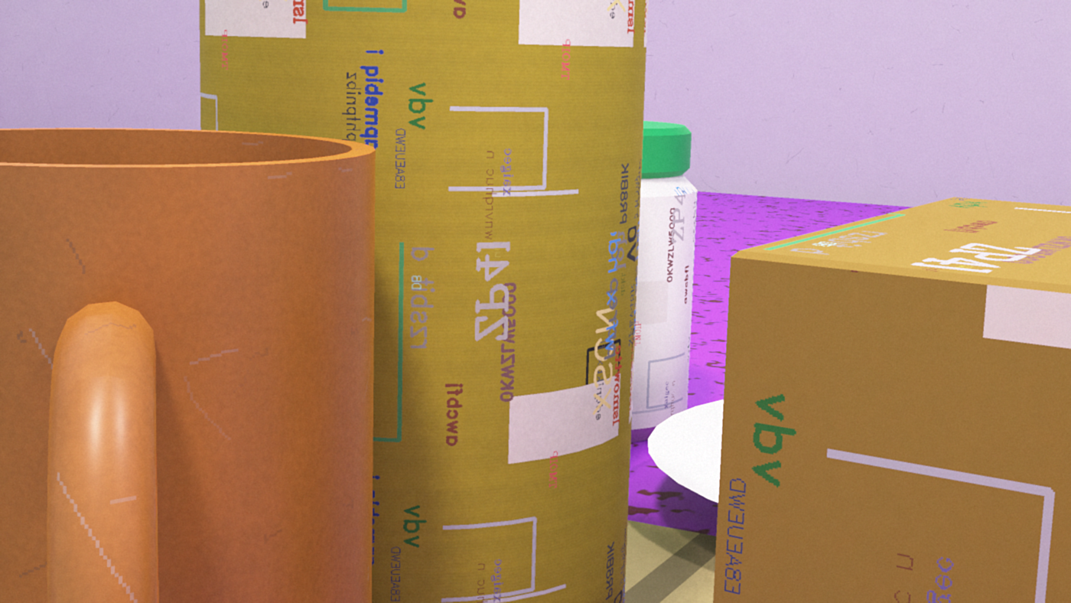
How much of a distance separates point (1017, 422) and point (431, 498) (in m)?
0.098

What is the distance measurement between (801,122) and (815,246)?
1056 millimetres

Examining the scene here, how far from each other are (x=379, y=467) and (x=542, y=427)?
0.027 m

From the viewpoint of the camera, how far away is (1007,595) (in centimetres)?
16.7

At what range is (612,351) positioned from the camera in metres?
0.246

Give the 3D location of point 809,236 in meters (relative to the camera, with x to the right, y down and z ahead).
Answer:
(0.036, -0.008, 0.195)

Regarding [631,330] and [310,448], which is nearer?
[310,448]

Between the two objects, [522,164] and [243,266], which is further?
[522,164]

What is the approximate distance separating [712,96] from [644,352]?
0.825 m

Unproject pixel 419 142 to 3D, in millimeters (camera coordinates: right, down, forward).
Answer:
(-17, -24, 221)

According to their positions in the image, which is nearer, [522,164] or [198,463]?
[198,463]

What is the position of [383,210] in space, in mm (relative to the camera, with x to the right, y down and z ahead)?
(-23, -14, 223)

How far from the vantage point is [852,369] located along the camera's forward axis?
0.173 m

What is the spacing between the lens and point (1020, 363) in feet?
0.534

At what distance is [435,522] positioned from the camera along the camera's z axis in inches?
9.11

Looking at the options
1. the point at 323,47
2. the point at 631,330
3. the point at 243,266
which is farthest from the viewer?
the point at 631,330

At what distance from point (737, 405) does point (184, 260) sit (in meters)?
0.068

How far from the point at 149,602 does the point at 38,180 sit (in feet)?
0.165

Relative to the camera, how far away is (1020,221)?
21.9 centimetres

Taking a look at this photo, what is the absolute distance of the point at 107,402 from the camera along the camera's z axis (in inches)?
5.47

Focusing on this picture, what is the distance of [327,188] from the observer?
17.8 cm

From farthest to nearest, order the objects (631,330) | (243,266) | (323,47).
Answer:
(631,330), (323,47), (243,266)

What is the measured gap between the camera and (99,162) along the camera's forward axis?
0.222m
